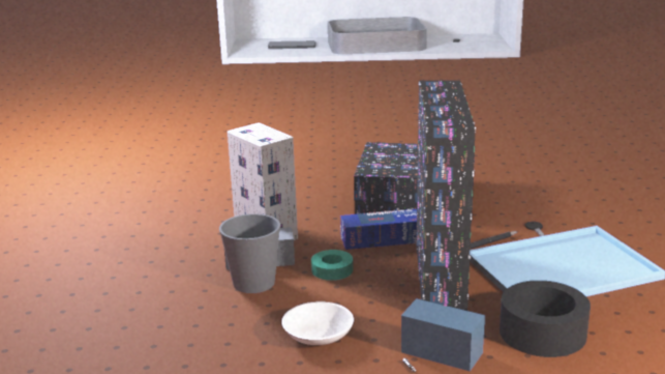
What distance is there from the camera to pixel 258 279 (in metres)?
1.216

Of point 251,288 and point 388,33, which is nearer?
point 251,288

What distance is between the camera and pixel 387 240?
1349mm

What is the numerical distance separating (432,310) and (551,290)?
0.575ft

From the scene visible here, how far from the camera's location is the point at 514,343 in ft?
3.518

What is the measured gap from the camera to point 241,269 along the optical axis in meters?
1.208

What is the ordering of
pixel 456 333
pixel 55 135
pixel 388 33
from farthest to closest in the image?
1. pixel 388 33
2. pixel 55 135
3. pixel 456 333

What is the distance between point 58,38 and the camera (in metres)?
2.786

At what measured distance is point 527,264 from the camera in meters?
1.276

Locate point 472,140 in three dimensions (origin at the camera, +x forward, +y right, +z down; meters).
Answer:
(1.049, 0.172, -0.057)

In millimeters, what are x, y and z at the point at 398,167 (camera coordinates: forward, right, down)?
(1467, 114, -34)

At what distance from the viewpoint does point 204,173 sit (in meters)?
1.664

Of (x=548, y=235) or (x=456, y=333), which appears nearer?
(x=456, y=333)

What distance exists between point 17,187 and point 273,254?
0.659 meters

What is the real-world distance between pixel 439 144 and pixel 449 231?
120 mm

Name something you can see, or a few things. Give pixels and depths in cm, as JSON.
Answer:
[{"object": "box", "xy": [445, 192], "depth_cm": 107.8}, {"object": "bowl", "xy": [318, 322], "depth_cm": 114.0}, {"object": "cup", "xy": [251, 253], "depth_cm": 119.1}, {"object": "block", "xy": [443, 334], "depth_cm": 103.3}]

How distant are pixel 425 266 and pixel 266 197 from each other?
31.3 cm

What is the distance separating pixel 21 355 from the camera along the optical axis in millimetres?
1095
